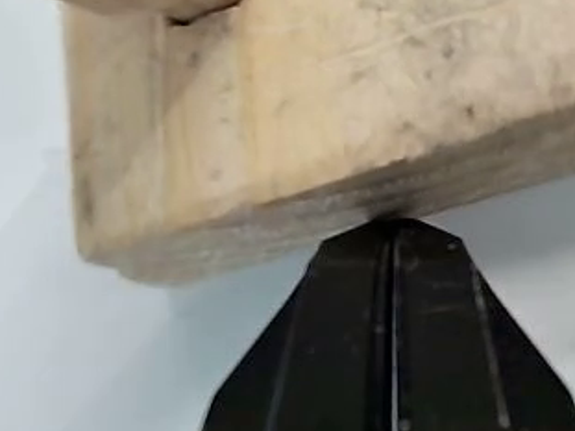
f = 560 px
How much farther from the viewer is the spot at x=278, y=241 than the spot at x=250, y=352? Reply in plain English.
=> By about 22 mm.
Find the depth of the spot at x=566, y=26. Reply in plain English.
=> It's 58 mm away.
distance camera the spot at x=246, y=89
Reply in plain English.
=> Estimated at 77 mm.
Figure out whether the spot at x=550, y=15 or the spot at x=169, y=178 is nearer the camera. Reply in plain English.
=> The spot at x=550, y=15, by the look of it.
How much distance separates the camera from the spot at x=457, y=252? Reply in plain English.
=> It's roughly 71 mm from the lens.
